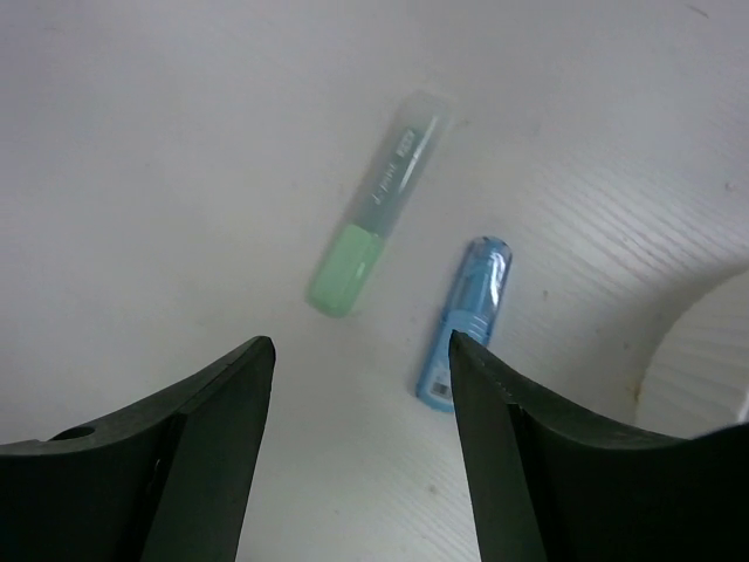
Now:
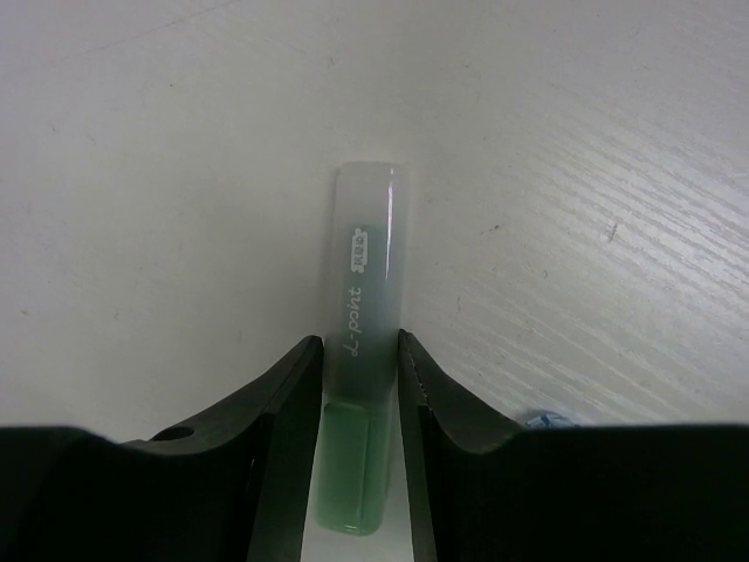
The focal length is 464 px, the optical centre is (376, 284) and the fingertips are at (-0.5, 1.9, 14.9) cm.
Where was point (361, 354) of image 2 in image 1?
[382, 204]
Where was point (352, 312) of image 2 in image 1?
[386, 177]
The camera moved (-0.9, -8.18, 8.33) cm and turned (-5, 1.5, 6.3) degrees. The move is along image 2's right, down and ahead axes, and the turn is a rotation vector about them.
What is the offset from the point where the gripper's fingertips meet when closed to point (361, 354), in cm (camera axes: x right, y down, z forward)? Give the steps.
Same point in image 1: (382, 204)
Lens distortion: small
Without the rotation = (382, 204) rotated by (5, -1.5, -6.3) degrees = (359, 162)
Disparity in y = 162 - 354 = -192 px
Pixels from centre = 162 - 284 = -122 px
Depth = (focal length * move down - pixels from centre * move ahead) / disparity = (464 * (-8.18) - (-122) * 8.33) / (-192) = (-3795.52 - (-1016.26)) / (-192) = -2779.26 / (-192) = 14.5 cm
Right of the camera = (x - centre x) * depth / focal length = (361 - 376) * 14.5 / 464 = -0.5 cm
Down from the camera = (y - centre y) * depth / focal length = (354 - 284) * 14.5 / 464 = 2.2 cm
Offset = (right, down, depth) - fingertips = (-0.5, 2.2, 14.5) - (-0.5, 1.9, 14.9) = (0.0, 0.3, -0.4) cm
Would closing now pinch that exact spot? yes
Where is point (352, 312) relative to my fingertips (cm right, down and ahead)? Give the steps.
Same point in image 1: (386, 177)
Lens distortion: small
Without the rotation = (386, 177) rotated by (5, -1.5, -6.3) degrees = (360, 134)
Disparity in y = 134 - 312 = -178 px
Pixels from centre = 134 - 284 = -150 px
Depth = (focal length * move down - pixels from centre * move ahead) / disparity = (464 * (-8.18) - (-150) * 8.33) / (-178) = (-3795.52 - (-1249.5)) / (-178) = -2546.02 / (-178) = 14.3 cm
Right of the camera = (x - centre x) * depth / focal length = (352 - 376) * 14.3 / 464 = -0.7 cm
Down from the camera = (y - centre y) * depth / focal length = (312 - 284) * 14.3 / 464 = 0.9 cm
Offset = (right, down, depth) - fingertips = (-0.7, 0.9, 14.3) - (-0.5, 1.9, 14.9) = (-0.2, -1.0, -0.6) cm
Would closing now pinch that exact spot? maybe
